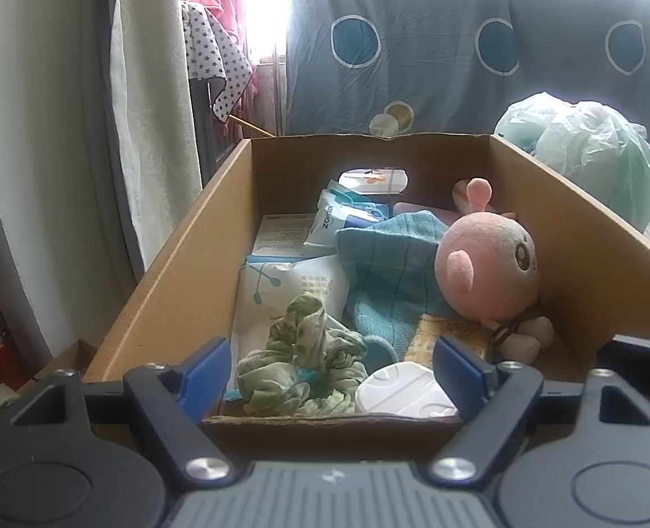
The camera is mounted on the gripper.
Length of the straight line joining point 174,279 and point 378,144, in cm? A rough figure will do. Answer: Roughly 33 centimeters.
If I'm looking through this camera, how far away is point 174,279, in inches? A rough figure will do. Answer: Roughly 8 inches.
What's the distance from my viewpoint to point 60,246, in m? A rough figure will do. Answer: Roughly 0.68 meters.
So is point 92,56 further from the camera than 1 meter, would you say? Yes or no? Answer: No.
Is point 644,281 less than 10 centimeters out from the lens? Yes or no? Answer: No.
